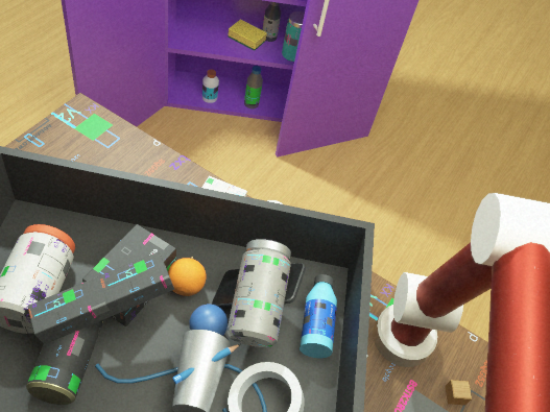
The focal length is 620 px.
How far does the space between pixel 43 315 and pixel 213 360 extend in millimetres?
233

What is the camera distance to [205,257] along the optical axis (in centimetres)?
101.3

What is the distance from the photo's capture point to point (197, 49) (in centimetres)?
190.9

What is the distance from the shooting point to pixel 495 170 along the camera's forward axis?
83.60 inches

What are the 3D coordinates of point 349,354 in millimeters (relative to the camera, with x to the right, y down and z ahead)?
(104, 209, 874)

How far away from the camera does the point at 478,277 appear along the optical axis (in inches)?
26.61

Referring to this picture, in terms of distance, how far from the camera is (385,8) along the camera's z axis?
1.680 meters

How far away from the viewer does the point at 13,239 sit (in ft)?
3.222

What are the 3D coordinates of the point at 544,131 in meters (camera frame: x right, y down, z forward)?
(0.989, -0.273, 2.281)

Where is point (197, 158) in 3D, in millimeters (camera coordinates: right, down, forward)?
(-249, -154, 1969)

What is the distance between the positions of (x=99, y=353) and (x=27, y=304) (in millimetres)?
128

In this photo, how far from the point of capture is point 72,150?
111.4 cm

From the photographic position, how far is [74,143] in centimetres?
112.5

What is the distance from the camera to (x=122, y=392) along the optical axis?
0.860 meters
